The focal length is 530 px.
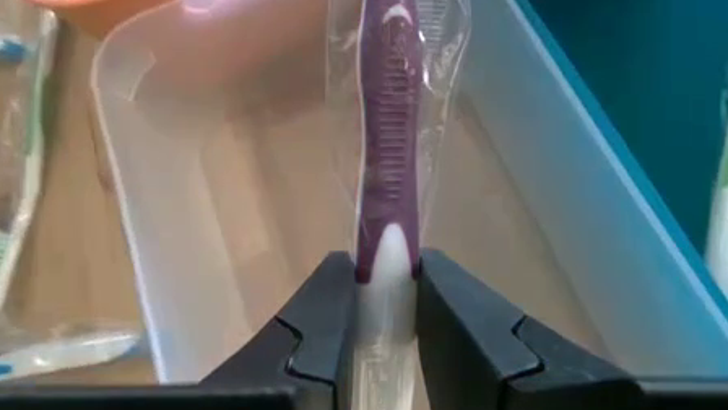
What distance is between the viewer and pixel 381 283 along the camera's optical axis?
0.096 metres

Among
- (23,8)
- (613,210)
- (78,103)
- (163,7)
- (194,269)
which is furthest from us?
(23,8)

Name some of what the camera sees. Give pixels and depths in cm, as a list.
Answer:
- purple-handled toothbrush (387,114): 9.7 cm

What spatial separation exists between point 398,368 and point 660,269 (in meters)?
0.072

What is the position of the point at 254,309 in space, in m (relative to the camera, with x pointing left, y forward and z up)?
(0.042, 0.200, -0.040)

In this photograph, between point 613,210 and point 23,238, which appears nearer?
point 613,210

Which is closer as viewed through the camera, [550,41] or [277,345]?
[277,345]

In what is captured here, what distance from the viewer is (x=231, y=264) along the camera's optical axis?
0.207m

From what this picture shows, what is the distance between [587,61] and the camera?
8.46 inches

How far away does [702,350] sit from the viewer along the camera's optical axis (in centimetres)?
12.7

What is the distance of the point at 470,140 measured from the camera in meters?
0.210

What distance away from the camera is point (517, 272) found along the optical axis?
0.193 m

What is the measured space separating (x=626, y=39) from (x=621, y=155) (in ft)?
0.352

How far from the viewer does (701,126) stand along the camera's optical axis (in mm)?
201

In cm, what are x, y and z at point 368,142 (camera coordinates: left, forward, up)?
(-0.1, 9.8, 1.2)

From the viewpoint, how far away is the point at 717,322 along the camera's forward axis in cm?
12.0

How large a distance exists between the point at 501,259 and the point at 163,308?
117 millimetres

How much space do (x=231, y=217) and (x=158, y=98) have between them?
2.14 inches
